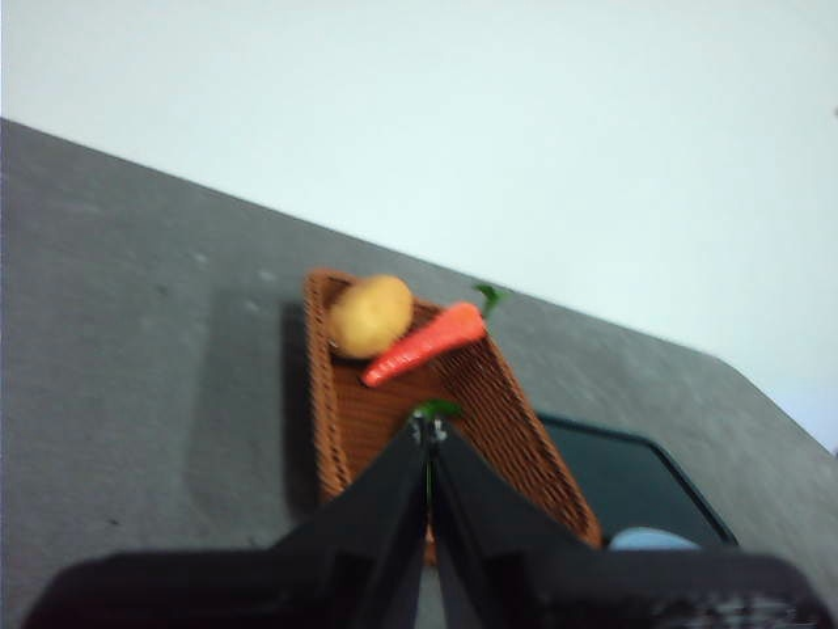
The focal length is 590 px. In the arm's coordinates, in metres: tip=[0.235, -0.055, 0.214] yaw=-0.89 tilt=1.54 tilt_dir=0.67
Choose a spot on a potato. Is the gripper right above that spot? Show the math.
Potato: pixel (371, 313)
Going straight down, the gripper lands: below the picture
Gap right in the picture ≈ 0.004 m
Gap up in the picture ≈ 0.337 m
Picture right, in the arm's axes = (cos(yaw), sin(yaw)) = (cos(-0.89), sin(-0.89)) = (0.629, -0.777)
Picture up, in the arm's axes = (-sin(yaw), cos(yaw)) = (0.777, 0.629)
Move = gap right × picture right + gap up × picture up = 0.004 × (0.629, -0.777) + 0.337 × (0.777, 0.629) = (0.264, 0.209) m
Goal = tip + move = (0.235, -0.055) + (0.264, 0.209) = (0.499, 0.154) m
Distance to move = √(0.264² + 0.209²) = 0.337 m
Lined up (within 0.02 m)? 0.337 ≥ 0.02, so no
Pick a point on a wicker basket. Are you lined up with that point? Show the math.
Wicker basket: pixel (359, 418)
Going straight down, the gripper lands: below the picture
Gap right in the picture ≈ 0.027 m
Gap up in the picture ≈ 0.286 m
Picture right, in the arm's axes = (cos(yaw), sin(yaw)) = (cos(-0.89), sin(-0.89)) = (0.629, -0.777)
Picture up, in the arm's axes = (-sin(yaw), cos(yaw)) = (0.777, 0.629)
Move = gap right × picture right + gap up × picture up = 0.027 × (0.629, -0.777) + 0.286 × (0.777, 0.629) = (0.239, 0.159) m
Goal = tip + move = (0.235, -0.055) + (0.239, 0.159) = (0.474, 0.104) m
Distance to move = √(0.239² + 0.159²) = 0.287 m
Lined up (within 0.02 m)? 0.287 ≥ 0.02, so no
